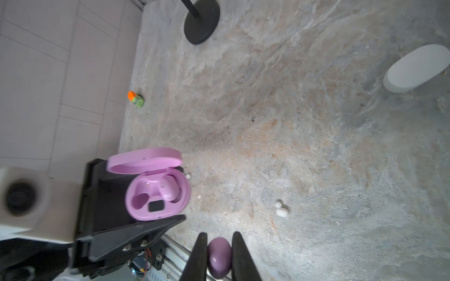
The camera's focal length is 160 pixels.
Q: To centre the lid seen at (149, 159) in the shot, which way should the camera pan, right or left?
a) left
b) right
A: a
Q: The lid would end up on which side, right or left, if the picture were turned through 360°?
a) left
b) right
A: a
